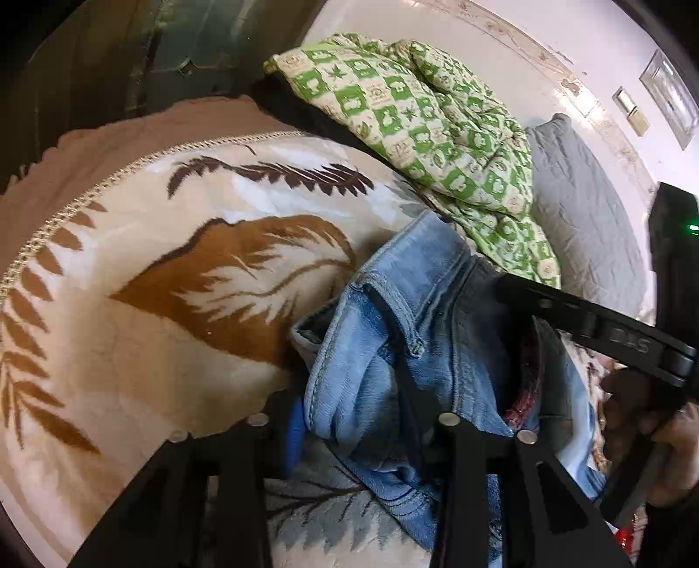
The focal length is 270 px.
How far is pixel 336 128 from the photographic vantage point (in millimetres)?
320

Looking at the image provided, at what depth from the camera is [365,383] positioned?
0.339ft

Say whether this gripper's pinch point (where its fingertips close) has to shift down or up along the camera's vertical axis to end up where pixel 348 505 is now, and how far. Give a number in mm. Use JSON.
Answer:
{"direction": "down", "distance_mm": 61}

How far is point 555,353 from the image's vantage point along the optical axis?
0.506 feet

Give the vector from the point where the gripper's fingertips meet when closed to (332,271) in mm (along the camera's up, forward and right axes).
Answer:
(52, 33, -10)

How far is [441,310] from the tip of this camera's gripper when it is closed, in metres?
0.060

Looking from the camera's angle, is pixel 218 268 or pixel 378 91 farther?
pixel 378 91

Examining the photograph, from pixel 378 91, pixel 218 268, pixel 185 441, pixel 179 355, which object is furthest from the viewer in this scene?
pixel 378 91

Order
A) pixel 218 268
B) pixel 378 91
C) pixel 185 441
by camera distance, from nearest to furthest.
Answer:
pixel 185 441 → pixel 218 268 → pixel 378 91

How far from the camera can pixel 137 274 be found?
0.108m

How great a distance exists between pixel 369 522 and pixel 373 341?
3.62 inches

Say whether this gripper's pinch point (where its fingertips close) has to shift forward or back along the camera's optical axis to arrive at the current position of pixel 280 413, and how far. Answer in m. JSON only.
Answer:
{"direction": "back", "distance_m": 0.048}

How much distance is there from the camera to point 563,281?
44.9cm

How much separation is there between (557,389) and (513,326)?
70 mm

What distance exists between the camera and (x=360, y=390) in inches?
4.00

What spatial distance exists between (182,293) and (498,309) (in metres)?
0.186

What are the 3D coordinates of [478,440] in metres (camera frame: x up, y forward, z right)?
(-0.041, 0.064, 0.038)

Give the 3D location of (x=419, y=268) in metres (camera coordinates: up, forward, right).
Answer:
(0.019, 0.153, 0.041)

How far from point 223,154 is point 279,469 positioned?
0.803 ft

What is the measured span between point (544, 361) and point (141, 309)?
0.242m

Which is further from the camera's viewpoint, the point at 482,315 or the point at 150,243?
the point at 482,315

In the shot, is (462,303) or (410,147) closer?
(462,303)

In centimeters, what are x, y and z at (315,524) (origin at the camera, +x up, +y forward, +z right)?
(-9.9, 8.7, -1.5)

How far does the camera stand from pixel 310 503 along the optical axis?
0.305 feet

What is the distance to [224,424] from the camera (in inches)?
3.79

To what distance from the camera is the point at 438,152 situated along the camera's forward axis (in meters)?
0.330

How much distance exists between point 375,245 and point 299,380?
143 millimetres
